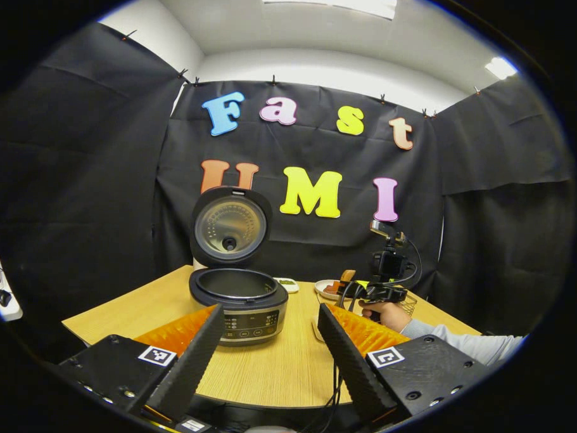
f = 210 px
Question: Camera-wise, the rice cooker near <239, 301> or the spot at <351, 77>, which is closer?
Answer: rice cooker near <239, 301>

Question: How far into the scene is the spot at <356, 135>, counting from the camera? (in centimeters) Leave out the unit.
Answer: 119.4

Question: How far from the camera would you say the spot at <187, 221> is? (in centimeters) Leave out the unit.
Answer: 104.0

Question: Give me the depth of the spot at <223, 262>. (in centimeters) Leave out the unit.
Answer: 55.2

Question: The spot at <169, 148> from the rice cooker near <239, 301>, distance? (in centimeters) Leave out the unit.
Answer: 110.9

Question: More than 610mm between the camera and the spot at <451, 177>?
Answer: yes

